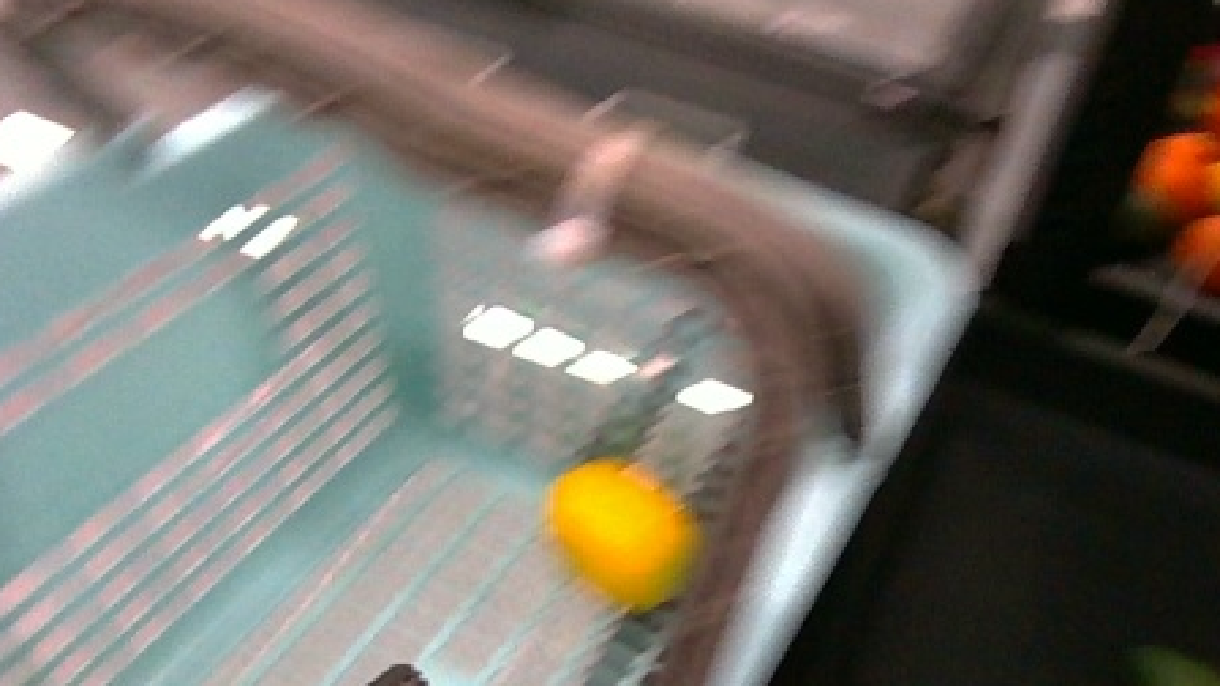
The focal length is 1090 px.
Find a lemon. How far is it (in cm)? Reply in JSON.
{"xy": [624, 532], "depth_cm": 50.1}
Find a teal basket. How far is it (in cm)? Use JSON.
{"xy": [243, 401], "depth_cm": 44.4}
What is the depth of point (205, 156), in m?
0.382
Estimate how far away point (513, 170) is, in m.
0.187
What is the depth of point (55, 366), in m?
0.370
